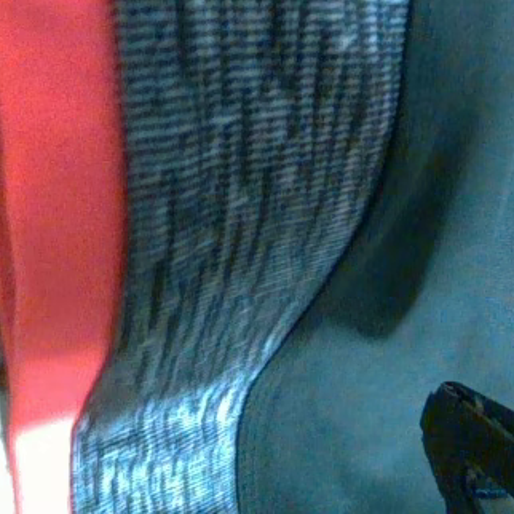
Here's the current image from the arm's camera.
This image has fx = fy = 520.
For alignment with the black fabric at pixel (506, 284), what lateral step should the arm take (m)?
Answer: Estimate: 0.100 metres to the right.
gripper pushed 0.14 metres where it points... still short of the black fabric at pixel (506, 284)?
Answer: no
